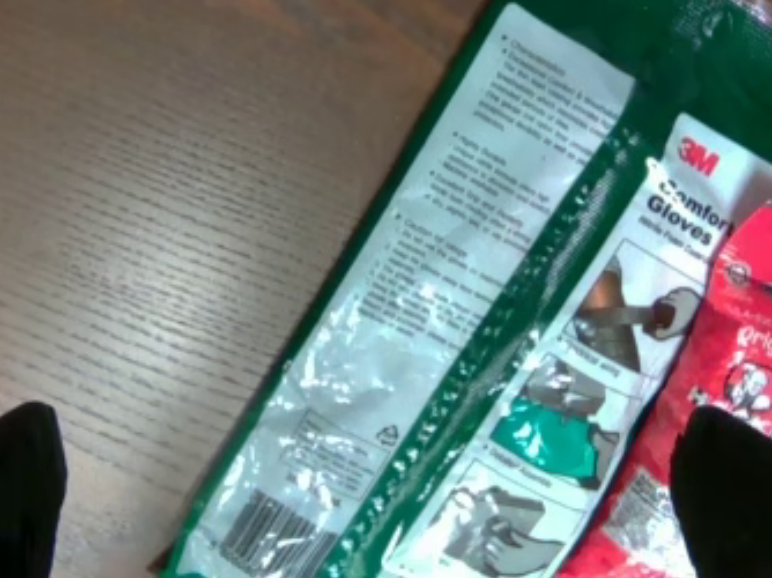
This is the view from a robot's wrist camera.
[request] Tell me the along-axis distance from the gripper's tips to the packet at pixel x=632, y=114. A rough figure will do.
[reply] 0.16 meters
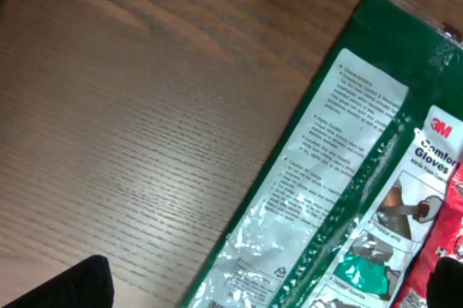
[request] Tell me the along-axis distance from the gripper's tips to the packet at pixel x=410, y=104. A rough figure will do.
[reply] 0.16 meters
